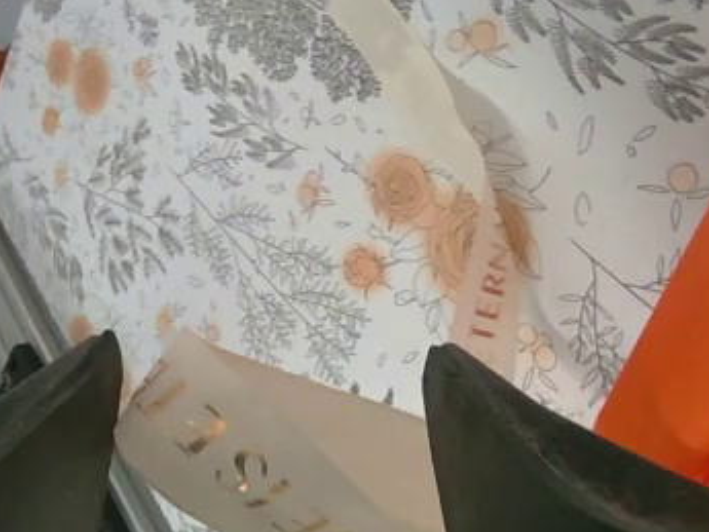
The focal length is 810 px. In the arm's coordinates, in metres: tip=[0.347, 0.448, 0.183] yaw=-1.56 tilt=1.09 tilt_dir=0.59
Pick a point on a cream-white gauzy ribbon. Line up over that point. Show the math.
Cream-white gauzy ribbon: pixel (313, 473)
Spot straight below the gripper: (639, 303)
Gap right in the image ≈ 0.009 m (as if seen from straight overhead; perspective puts the point's pixel left of the landing spot)
Gap up in the image ≈ -0.020 m
Image right, in the arm's axes = (cos(yaw), sin(yaw)) = (cos(-1.56), sin(-1.56)) = (0.011, -1.000)
Image up, in the arm's axes = (-sin(yaw), cos(yaw)) = (1.000, 0.011)
Move = gap right × image right + gap up × image up = 0.009 × (0.011, -1.000) + (-0.020) × (1.000, 0.011) = (-0.020, -0.009) m
Goal = tip + move = (0.347, 0.448) + (-0.020, -0.009) = (0.327, 0.439) m
Length of the move = √((-0.020)² + (-0.009)²) = 0.022 m
Lined up before moving (within 0.02 m)? 0.022 ≥ 0.02, so no
